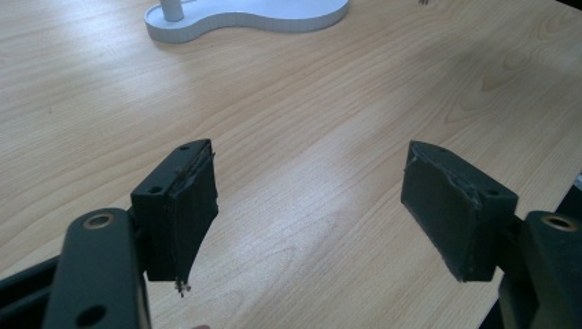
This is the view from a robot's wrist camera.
Of the spot at pixel (341, 65) and the spot at pixel (487, 204), is the latter farther from the camera? (Y/N) N
Of the spot at pixel (243, 121) and the spot at pixel (153, 17), is the latter farther from the camera? (Y/N) Y
Of the spot at pixel (284, 48) and the spot at pixel (283, 255), is the latter farther from the camera? (Y/N) N
